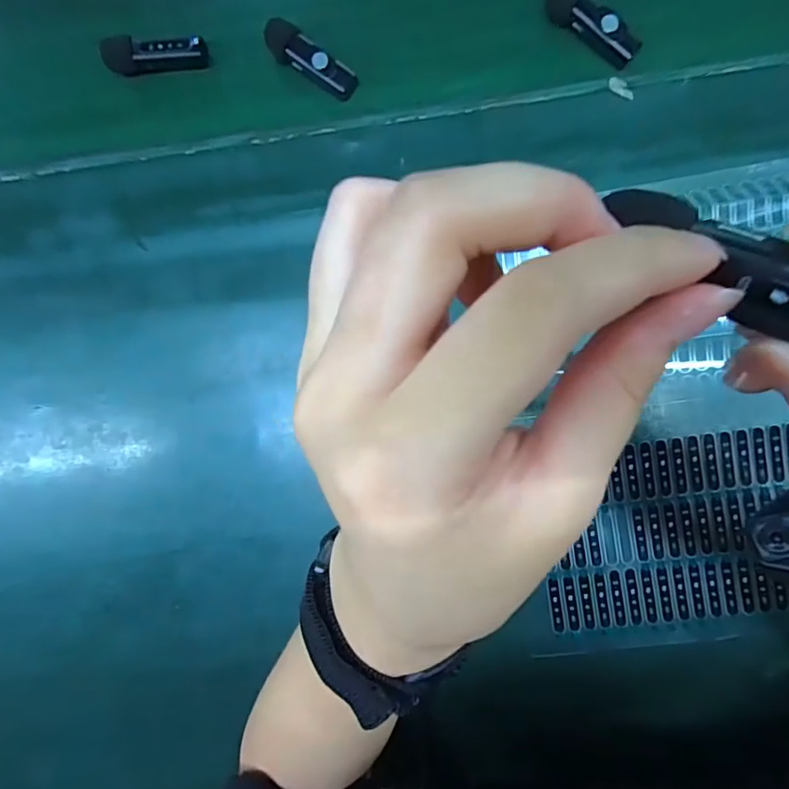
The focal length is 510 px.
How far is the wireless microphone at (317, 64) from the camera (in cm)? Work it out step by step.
Edges: (265, 25), (352, 95)
Real span across the line of sight ~ 7.0 cm
Span in the image = sqrt((352 - 265)**2 + (95 - 25)**2) = 112 px
Distance from the camera = focal length * real span / span in the image = 510 * 7.0 / 112 = 31.9 cm
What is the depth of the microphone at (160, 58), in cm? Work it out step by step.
Edges: (100, 56), (209, 56)
Real span across the line of sight ~ 6.9 cm
Span in the image = 209 - 100 = 109 px
Distance from the camera = focal length * real span / span in the image = 510 * 6.9 / 109 = 32.3 cm
